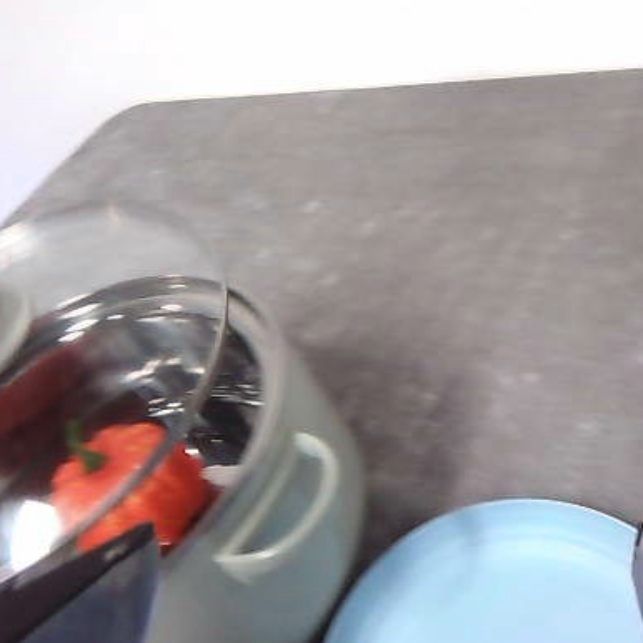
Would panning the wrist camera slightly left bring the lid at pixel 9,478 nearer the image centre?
yes

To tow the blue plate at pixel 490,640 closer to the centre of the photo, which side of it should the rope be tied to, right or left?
left

